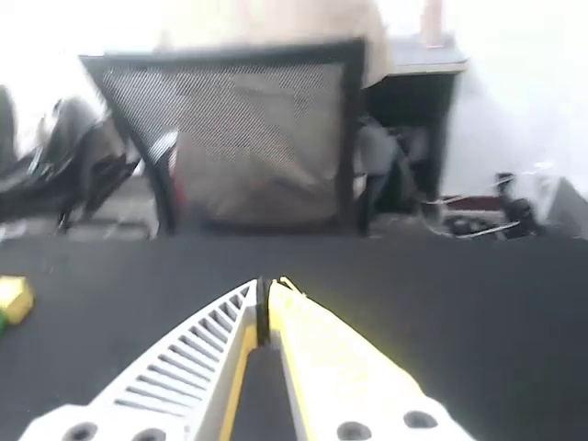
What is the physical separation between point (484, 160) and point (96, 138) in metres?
1.605

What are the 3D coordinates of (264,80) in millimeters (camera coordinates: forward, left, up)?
(671, 32, 216)

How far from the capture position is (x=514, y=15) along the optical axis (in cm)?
144.4

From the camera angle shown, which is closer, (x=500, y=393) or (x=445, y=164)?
(x=500, y=393)

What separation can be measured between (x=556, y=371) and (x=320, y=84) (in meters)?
0.495

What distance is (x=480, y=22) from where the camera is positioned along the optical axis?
4.940 ft

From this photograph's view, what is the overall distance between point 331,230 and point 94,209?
51.92 inches

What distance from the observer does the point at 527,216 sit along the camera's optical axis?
5.108 feet

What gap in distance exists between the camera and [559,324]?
0.421 metres

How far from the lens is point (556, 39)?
55.81 inches

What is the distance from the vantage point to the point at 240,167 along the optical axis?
2.618 feet

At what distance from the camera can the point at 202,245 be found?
589 mm

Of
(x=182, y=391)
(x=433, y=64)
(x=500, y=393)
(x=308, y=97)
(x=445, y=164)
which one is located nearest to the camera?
(x=182, y=391)

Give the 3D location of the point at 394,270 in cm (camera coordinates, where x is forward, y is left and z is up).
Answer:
(51.1, -13.5, -6.8)

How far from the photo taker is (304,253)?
0.554 m

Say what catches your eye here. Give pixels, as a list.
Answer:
- mesh chair (258, 138)

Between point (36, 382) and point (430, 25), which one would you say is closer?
point (36, 382)

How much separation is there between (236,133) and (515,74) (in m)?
1.264
